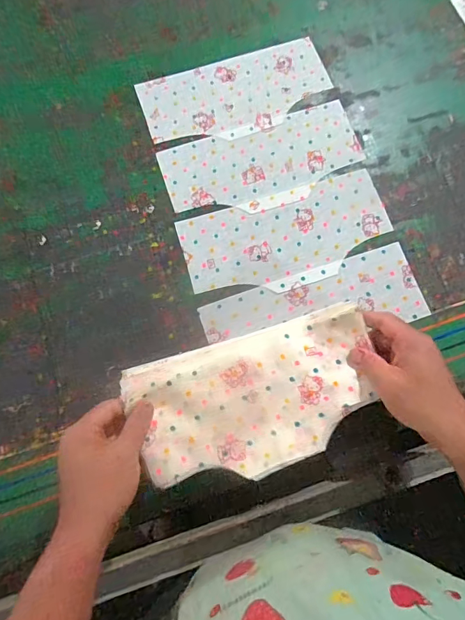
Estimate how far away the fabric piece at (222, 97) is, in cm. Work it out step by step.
Endpoints: (144, 119), (326, 69)
Actual span ≈ 28.2 cm
Span in pixels = sqrt((326 - 144)^2 + (119 - 69)^2) = 189 px
Focal length ≈ 420 px
Distance = focal length * actual span / span in pixels = 420 * 28.2 / 189 = 62.7 cm
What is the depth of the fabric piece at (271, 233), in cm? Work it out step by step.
Endpoints: (185, 263), (384, 207)
Actual span ≈ 28.2 cm
Span in pixels = sqrt((384 - 185)^2 + (263 - 207)^2) = 207 px
Distance = focal length * actual span / span in pixels = 420 * 28.2 / 207 = 57.2 cm
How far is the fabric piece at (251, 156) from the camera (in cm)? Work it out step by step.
Endpoints: (165, 186), (354, 132)
Actual span ≈ 28.1 cm
Span in pixels = sqrt((354 - 165)^2 + (186 - 132)^2) = 197 px
Distance = focal length * actual span / span in pixels = 420 * 28.1 / 197 = 59.9 cm
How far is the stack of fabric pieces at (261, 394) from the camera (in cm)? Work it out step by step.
Endpoints: (125, 409), (367, 334)
Actual span ≈ 28.7 cm
Span in pixels = sqrt((367 - 125)^2 + (409 - 334)^2) = 253 px
Distance = focal length * actual span / span in pixels = 420 * 28.7 / 253 = 47.6 cm
